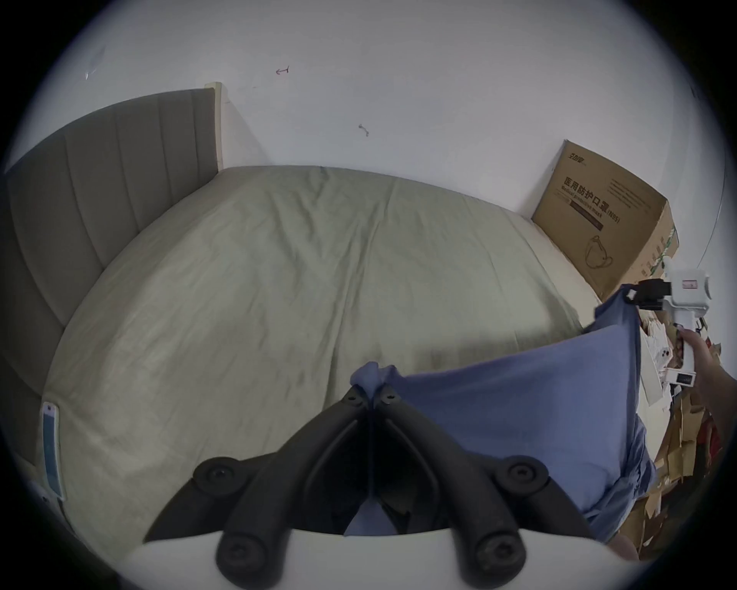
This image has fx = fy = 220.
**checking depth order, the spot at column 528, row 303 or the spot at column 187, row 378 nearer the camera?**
the spot at column 187, row 378

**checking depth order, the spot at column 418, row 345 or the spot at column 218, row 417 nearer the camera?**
the spot at column 218, row 417

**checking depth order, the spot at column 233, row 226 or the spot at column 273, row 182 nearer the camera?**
the spot at column 233, row 226

